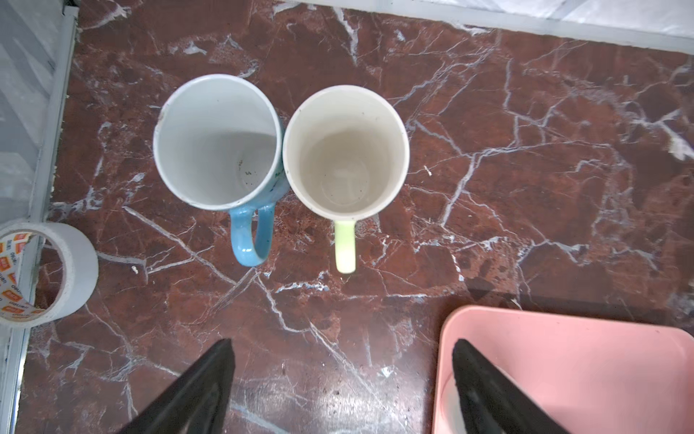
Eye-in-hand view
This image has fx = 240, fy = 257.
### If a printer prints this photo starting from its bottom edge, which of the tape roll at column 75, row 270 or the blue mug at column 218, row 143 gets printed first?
the tape roll

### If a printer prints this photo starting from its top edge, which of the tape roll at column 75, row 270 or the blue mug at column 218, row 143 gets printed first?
the blue mug

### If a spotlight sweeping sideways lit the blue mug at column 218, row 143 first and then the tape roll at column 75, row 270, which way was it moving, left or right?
left

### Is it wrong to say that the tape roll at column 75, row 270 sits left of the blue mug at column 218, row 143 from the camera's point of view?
no

